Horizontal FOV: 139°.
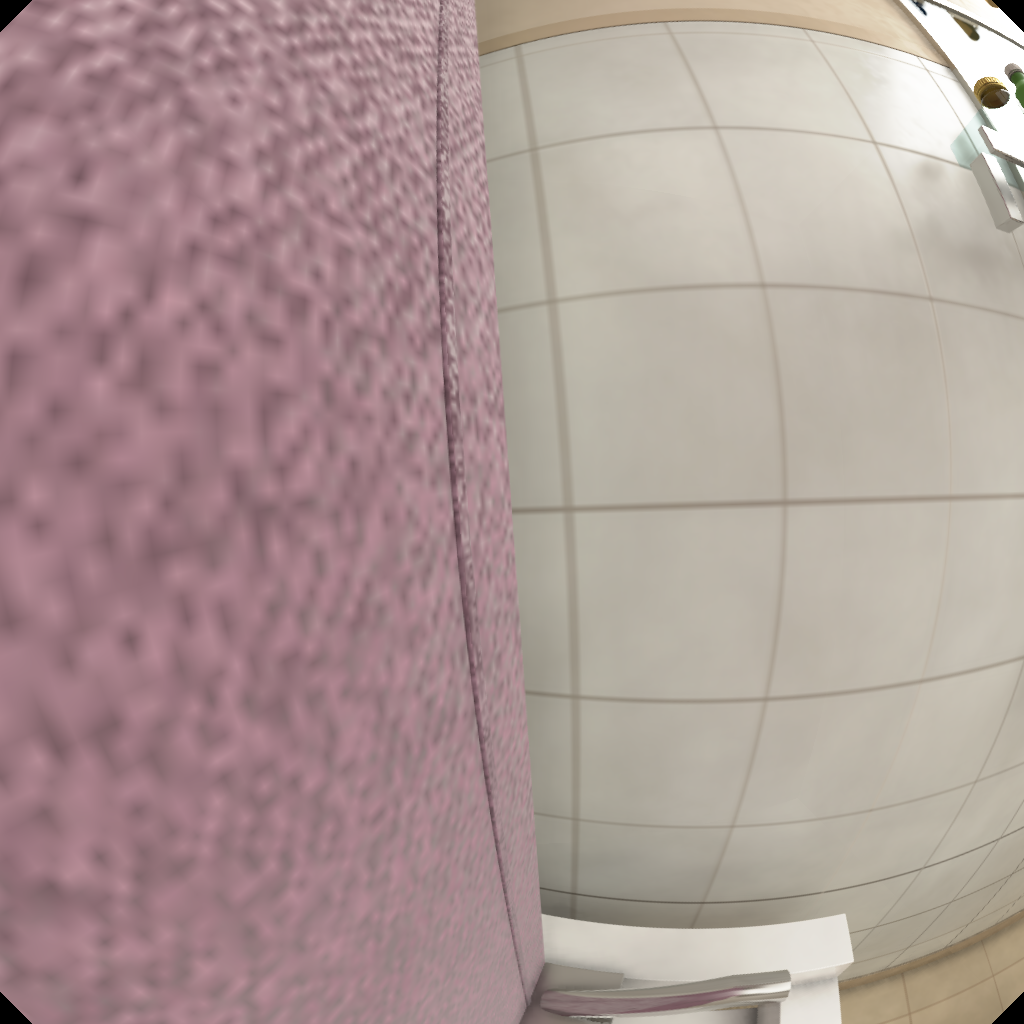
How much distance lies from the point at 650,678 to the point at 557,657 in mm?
98

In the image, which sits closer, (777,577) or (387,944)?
(387,944)

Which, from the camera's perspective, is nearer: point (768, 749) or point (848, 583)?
point (848, 583)

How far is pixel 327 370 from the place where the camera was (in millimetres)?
93

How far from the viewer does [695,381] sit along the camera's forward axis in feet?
1.10

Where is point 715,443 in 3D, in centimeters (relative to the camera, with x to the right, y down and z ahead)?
(17.8, -6.0, 33.8)

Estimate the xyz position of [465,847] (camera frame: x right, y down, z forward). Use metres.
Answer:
(-0.021, 0.149, 0.146)

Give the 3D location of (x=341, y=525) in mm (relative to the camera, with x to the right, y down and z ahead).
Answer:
(-42, 3, 99)

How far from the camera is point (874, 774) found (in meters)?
0.30

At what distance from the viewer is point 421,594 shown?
0.13 metres

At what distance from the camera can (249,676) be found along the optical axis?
0.07 metres

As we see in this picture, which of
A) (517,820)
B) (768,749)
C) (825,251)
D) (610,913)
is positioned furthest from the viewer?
(610,913)

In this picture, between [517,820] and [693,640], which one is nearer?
[517,820]

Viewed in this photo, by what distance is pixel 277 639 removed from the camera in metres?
0.08

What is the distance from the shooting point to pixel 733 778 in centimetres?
36.4

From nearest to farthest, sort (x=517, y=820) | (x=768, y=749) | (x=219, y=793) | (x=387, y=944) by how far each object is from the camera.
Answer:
(x=219, y=793) < (x=387, y=944) < (x=517, y=820) < (x=768, y=749)

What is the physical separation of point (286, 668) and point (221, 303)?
76 mm

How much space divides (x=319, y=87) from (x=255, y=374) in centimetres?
9.6

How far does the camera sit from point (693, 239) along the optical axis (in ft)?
1.03

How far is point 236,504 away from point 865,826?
705mm

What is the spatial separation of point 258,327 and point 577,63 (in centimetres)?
57.5

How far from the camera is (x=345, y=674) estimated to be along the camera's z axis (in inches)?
3.76

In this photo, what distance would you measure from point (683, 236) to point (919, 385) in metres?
0.27
